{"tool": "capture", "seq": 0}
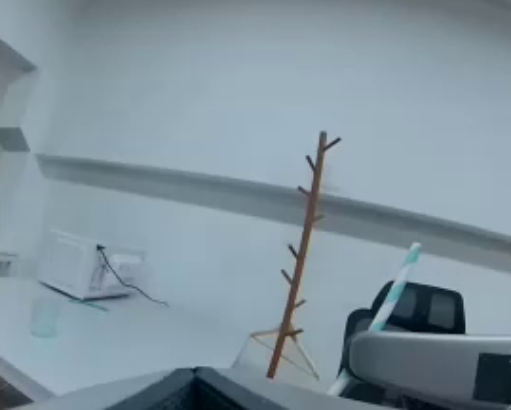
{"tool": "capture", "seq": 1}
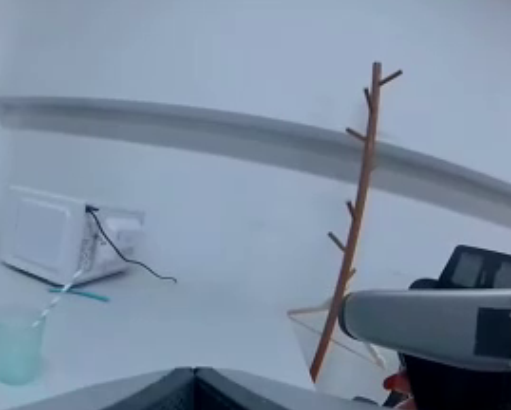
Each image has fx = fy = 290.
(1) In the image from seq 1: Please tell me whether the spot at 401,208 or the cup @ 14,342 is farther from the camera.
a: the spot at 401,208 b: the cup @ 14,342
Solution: a
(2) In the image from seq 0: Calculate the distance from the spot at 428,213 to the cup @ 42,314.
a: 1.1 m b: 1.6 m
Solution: b
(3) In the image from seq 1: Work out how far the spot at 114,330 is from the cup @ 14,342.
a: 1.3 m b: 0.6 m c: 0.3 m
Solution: c
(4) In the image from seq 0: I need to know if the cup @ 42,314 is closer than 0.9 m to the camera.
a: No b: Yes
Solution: b
